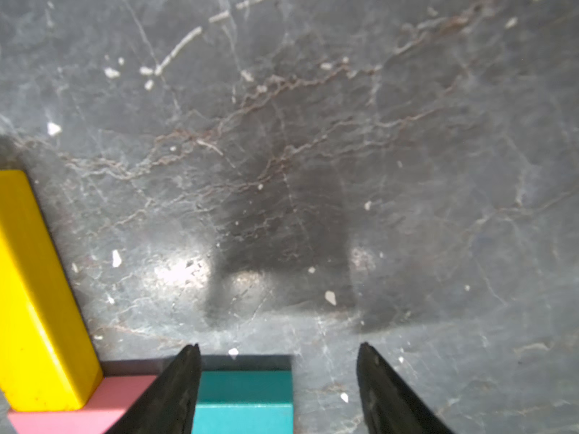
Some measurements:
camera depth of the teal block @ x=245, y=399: 10.3cm.
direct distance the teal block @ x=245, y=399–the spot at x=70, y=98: 12.1cm.
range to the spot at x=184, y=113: 7.5cm.
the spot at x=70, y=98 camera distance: 7.3cm.
